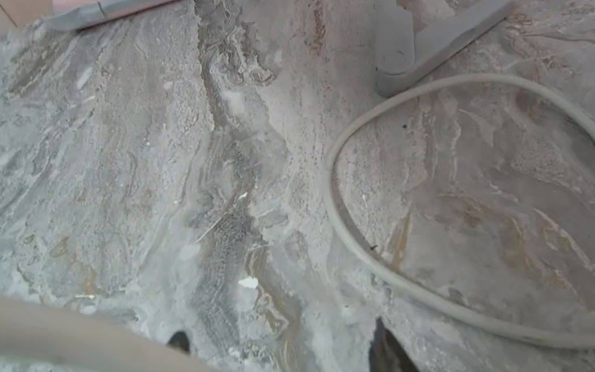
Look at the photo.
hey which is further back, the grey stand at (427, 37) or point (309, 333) Probably the grey stand at (427, 37).
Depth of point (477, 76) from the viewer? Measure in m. It's about 0.293 meters away.
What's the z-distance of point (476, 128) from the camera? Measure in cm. It's 28.5 centimeters away.
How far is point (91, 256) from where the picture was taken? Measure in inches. The camera is 11.4 inches from point (91, 256).
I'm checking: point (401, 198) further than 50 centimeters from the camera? No.
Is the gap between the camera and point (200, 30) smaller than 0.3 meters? No.
